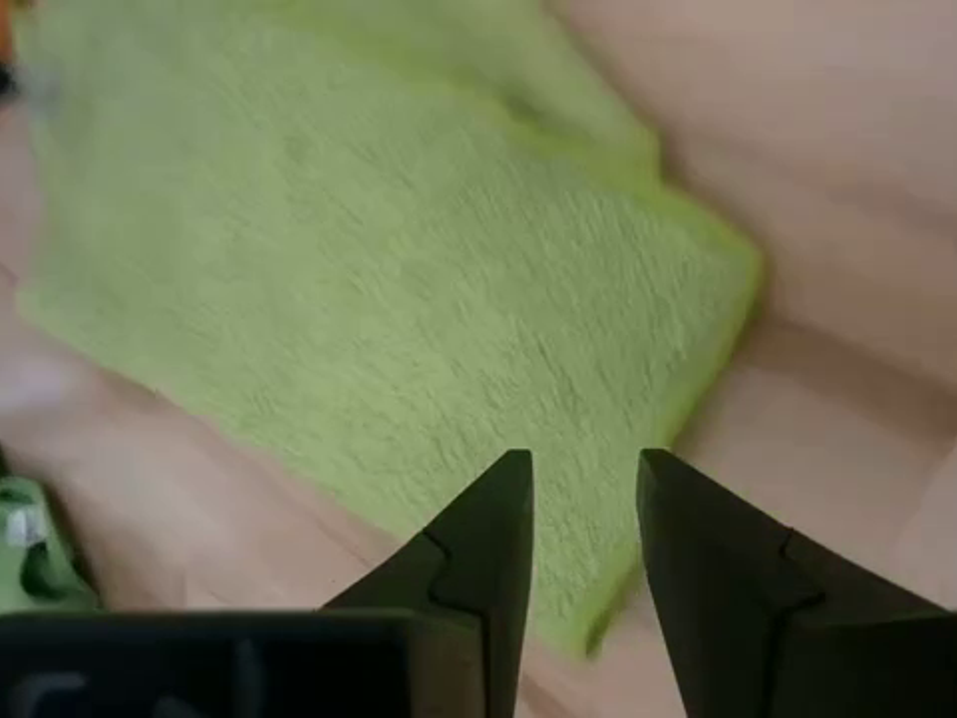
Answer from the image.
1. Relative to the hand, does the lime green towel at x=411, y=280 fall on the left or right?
Left, judging by the image.
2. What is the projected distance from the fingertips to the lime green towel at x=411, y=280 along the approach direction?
That'd be 3.5 in.
